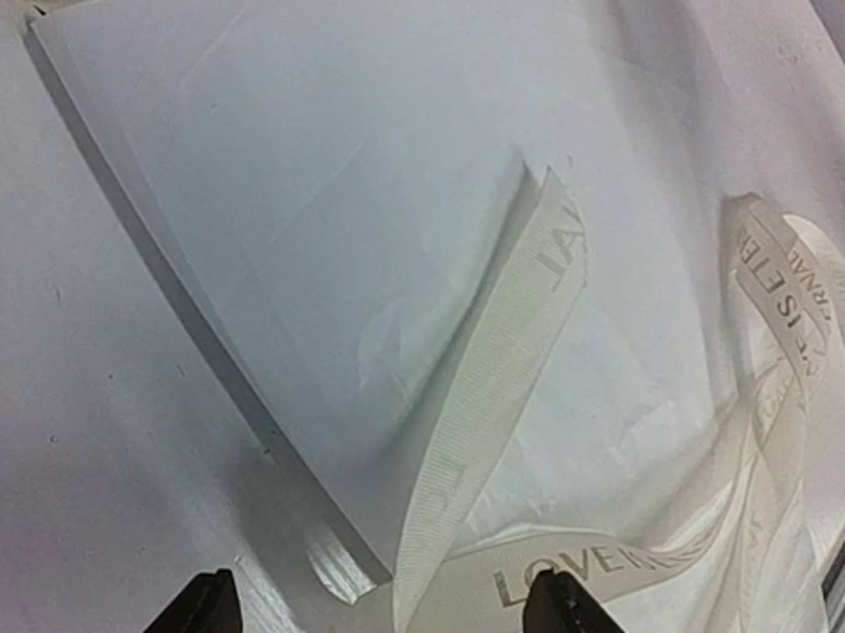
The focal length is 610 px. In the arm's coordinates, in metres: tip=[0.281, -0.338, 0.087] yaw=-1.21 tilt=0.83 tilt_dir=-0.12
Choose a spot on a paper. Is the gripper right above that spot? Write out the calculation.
Paper: at (353, 211)
Spot straight below the gripper: (265, 536)
Error right in the picture ≈ 0.003 m
Error up in the picture ≈ 0.080 m
Picture right, in the arm's axes = (cos(yaw), sin(yaw)) = (cos(-1.21), sin(-1.21)) = (0.353, -0.936)
Picture up, in the arm's axes = (-sin(yaw), cos(yaw)) = (0.936, 0.353)
Move = error right * picture right + error up * picture up = 0.003 * (0.353, -0.936) + 0.080 * (0.936, 0.353) = (0.076, 0.025) m
Goal = tip + move = (0.281, -0.338) + (0.076, 0.025) = (0.357, -0.313) m
Distance to move = sqrt(0.076^2 + 0.025^2) = 0.080 m
Lined up (within 0.02 m)? 0.080 >= 0.02, so no
